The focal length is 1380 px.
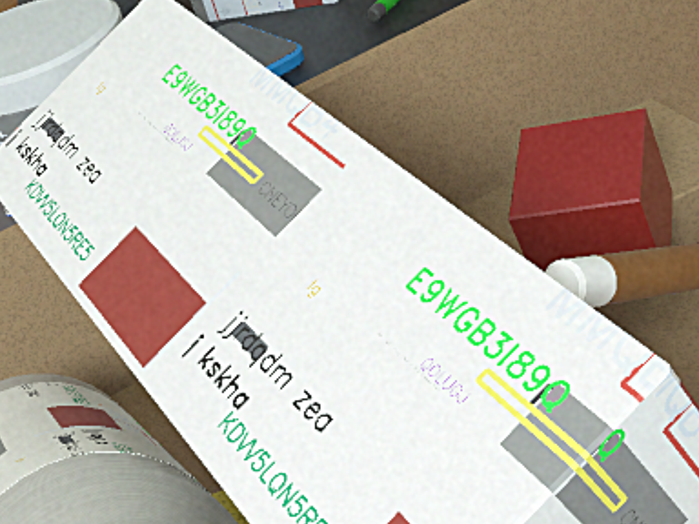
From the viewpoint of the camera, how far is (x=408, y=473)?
0.242 metres

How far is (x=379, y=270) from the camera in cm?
27.4

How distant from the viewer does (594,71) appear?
0.531 m

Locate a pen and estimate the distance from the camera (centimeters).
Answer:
(688, 266), 30.1 centimeters

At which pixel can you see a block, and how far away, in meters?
(590, 190), 0.410 meters

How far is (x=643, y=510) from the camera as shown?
0.242 meters

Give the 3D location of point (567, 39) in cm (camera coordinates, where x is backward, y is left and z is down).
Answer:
(-51.9, -8.1, -8.3)

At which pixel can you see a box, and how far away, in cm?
[390, 390], 25.5 cm

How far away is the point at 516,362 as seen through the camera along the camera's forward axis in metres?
0.244

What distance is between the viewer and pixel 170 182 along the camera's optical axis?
32.6cm

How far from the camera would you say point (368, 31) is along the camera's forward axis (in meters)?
0.691

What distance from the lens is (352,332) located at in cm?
26.8
